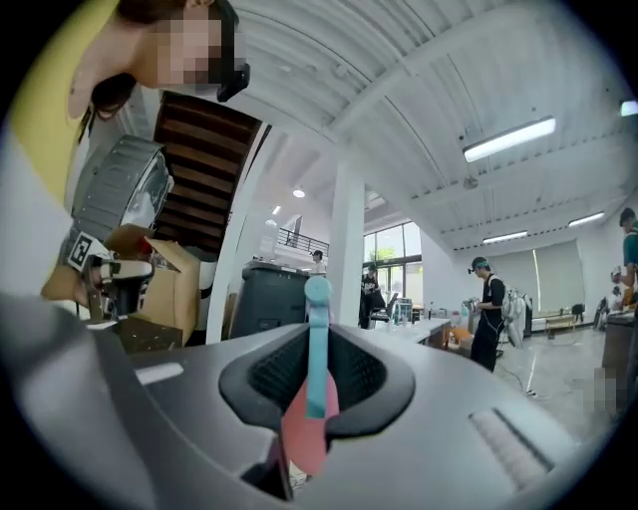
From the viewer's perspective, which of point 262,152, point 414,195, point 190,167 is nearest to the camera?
point 262,152

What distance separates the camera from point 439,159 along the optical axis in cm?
144.9

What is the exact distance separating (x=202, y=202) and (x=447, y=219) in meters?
4.317

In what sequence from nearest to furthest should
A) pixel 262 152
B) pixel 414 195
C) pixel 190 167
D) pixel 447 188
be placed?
pixel 262 152 → pixel 190 167 → pixel 447 188 → pixel 414 195

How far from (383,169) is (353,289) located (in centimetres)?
171.4

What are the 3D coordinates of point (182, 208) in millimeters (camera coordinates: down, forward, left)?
(-611, 1636, 1929)

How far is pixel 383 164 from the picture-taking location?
1774 millimetres

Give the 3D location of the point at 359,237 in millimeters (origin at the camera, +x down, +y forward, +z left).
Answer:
(-122, 1238, -329)

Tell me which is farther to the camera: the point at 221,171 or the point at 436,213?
the point at 436,213

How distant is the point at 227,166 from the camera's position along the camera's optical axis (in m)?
1.487

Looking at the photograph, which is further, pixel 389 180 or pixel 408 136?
pixel 389 180

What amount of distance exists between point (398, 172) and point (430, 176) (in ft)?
1.608

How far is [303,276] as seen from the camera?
3.978 ft

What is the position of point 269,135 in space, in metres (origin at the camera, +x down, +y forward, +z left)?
(-1.072, 1.147, 0.466)

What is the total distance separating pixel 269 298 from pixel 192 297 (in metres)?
0.530

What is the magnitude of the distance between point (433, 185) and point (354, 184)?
156.3 centimetres

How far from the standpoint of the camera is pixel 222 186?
162.6 cm

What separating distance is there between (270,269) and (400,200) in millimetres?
2071

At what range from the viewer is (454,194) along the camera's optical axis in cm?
174.5

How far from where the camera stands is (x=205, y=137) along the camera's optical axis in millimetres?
1170

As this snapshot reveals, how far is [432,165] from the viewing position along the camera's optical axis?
1558mm

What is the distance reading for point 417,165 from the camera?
64.84 inches

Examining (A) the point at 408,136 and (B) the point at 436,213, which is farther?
(B) the point at 436,213
